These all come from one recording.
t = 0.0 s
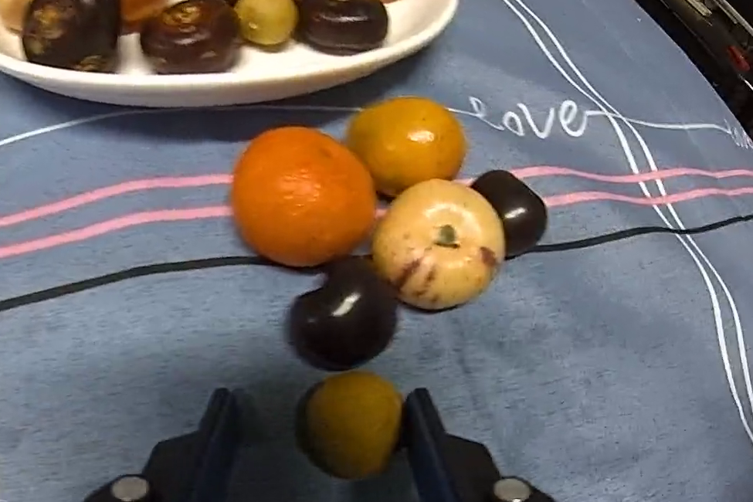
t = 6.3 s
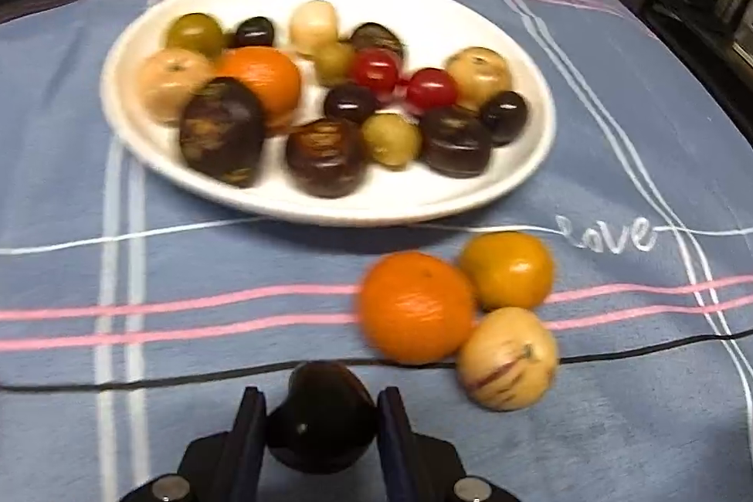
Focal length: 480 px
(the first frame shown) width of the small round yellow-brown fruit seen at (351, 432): 1.0 inches
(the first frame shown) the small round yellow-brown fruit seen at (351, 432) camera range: 4.3 inches
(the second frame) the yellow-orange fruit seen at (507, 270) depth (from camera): 7.1 inches
